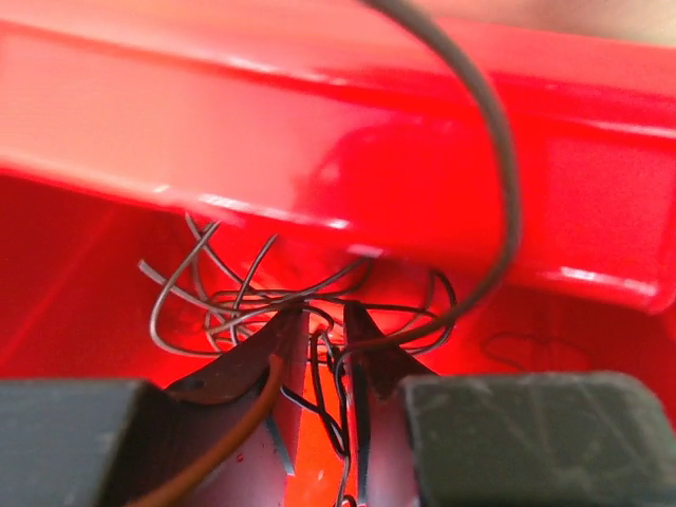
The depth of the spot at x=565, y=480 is 30 millimeters.
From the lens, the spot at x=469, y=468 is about 31 millimeters away.
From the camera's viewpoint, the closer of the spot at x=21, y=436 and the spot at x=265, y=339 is the spot at x=21, y=436.
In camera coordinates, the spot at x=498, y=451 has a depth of 32 millimeters.
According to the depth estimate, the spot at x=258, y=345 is 101 millimeters from the camera.
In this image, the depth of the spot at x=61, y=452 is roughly 32 millimeters.
